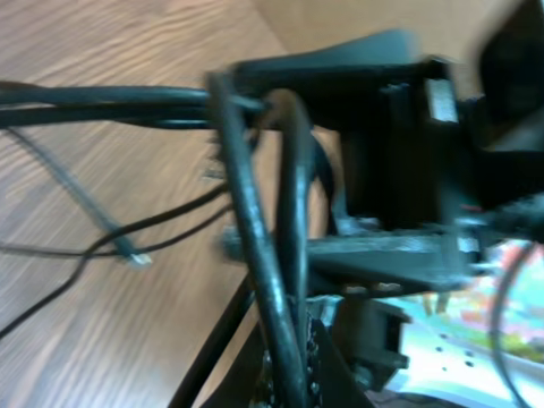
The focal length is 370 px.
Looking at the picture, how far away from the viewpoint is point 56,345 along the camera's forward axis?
0.978ft

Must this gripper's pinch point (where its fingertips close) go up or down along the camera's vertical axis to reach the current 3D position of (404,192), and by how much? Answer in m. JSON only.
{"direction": "up", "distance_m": 0.039}

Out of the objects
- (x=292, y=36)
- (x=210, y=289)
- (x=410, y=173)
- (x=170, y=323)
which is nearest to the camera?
(x=410, y=173)

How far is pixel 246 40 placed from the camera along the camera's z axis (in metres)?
0.652

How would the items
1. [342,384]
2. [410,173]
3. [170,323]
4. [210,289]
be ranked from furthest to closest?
[210,289], [170,323], [410,173], [342,384]

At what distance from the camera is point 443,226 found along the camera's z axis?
5.18 inches

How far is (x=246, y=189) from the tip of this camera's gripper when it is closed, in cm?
4.3

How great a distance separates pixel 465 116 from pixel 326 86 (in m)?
0.059

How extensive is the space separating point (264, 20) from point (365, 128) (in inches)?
25.08

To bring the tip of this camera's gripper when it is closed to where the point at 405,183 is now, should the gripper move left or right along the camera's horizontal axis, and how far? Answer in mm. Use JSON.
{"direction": "right", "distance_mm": 52}

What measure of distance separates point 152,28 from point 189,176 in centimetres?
20.6

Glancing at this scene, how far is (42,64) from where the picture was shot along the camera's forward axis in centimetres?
36.6

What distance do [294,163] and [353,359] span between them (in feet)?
0.945

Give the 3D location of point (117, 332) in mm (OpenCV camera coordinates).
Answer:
(-137, 114, 335)

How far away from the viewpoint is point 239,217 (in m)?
0.077

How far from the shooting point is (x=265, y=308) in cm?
7.3

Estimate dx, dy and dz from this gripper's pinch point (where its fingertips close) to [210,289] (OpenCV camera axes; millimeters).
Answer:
(-75, 63, 327)

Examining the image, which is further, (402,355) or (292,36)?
(292,36)

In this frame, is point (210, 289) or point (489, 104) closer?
point (489, 104)

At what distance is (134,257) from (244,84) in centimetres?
27.2

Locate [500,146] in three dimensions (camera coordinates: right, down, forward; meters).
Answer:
(0.078, -0.020, 0.121)

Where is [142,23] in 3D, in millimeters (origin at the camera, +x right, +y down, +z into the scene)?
(-165, -231, 480)

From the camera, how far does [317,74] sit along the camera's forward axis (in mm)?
146

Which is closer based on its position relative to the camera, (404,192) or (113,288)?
(404,192)

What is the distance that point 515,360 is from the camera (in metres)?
0.341

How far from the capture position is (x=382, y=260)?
12.2cm

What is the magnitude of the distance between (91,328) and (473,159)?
12.54 inches
